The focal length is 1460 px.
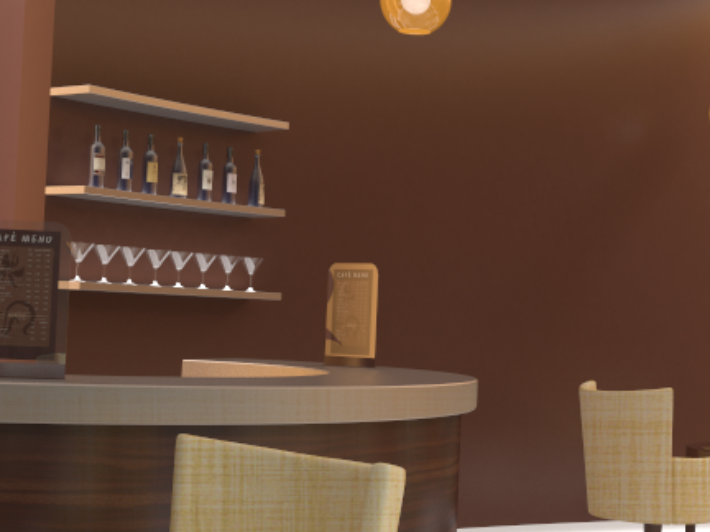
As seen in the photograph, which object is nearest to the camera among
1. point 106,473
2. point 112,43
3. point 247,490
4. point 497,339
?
point 247,490

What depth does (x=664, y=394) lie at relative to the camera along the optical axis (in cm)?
696

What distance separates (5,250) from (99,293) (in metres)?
3.00

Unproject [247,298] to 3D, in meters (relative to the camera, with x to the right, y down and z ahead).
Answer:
(-0.53, 0.16, 7.27)

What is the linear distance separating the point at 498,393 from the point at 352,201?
1511mm

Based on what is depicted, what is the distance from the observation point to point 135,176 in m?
7.08

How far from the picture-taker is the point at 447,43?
27.7ft

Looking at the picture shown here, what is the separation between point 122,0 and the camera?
7.02 m

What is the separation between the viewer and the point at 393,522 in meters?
2.80

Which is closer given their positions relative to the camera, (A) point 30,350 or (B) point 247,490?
(B) point 247,490

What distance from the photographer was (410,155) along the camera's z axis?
828cm

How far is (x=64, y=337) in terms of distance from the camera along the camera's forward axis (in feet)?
12.9

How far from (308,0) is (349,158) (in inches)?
34.5

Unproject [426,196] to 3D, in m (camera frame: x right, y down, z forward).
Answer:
(0.41, -0.40, 8.35)

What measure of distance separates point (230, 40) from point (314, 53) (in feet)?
1.83

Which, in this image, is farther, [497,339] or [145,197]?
[497,339]

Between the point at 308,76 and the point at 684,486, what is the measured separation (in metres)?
2.93

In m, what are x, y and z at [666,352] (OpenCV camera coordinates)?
(1.98, 0.55, 9.15)

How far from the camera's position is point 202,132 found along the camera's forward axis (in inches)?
291

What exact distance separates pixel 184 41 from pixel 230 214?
883 mm

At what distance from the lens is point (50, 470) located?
3733 mm

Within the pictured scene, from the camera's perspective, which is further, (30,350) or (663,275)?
(663,275)

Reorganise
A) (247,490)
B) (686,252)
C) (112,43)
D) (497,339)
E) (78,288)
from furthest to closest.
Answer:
1. (686,252)
2. (497,339)
3. (112,43)
4. (78,288)
5. (247,490)
